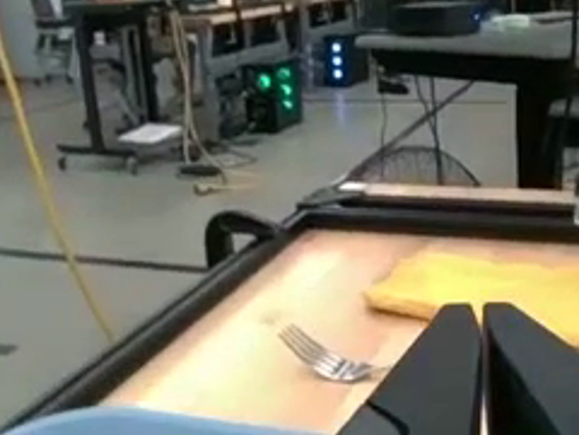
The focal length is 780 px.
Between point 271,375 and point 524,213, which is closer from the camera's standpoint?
point 271,375

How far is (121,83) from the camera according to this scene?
533.9cm

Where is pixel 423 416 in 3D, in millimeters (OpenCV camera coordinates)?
(13, 18, 72)

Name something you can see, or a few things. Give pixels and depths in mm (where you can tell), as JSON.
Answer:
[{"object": "folded yellow cloth", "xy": [529, 293]}, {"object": "fork", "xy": [322, 351], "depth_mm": 582}]

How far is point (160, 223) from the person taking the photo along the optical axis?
3933mm

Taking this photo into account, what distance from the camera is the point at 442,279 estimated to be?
680 millimetres

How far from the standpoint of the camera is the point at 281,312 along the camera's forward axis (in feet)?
2.19

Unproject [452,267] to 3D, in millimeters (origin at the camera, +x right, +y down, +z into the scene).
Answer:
(150, 45, 702)

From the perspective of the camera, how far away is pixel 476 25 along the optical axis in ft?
4.48

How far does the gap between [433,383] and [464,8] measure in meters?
1.35

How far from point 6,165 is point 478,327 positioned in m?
5.51

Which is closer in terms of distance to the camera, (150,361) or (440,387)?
(440,387)

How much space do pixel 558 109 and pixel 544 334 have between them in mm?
1111

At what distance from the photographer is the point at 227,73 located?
5341 millimetres

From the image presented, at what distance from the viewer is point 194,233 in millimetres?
3718

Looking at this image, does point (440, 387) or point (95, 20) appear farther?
point (95, 20)

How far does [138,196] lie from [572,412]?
4.41 m

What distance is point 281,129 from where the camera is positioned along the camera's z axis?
5.49 meters
